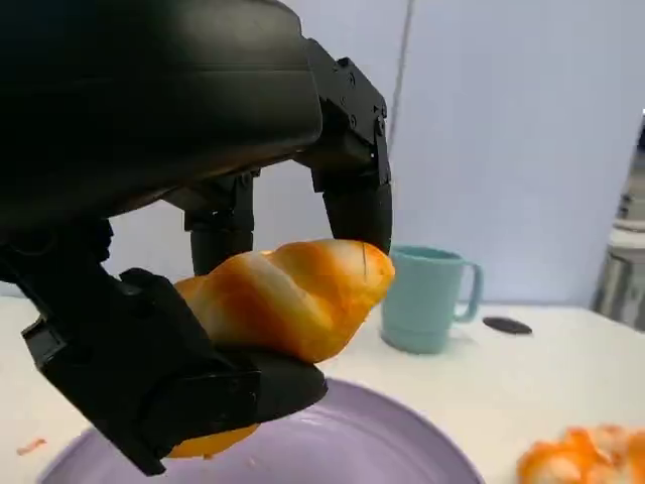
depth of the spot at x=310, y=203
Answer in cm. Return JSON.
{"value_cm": 47.5}
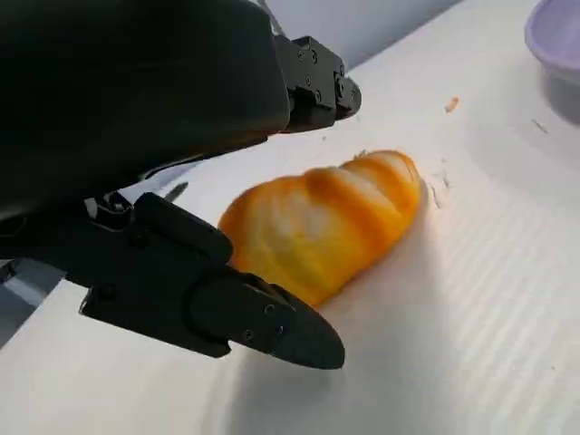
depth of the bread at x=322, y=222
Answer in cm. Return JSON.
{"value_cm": 14.1}
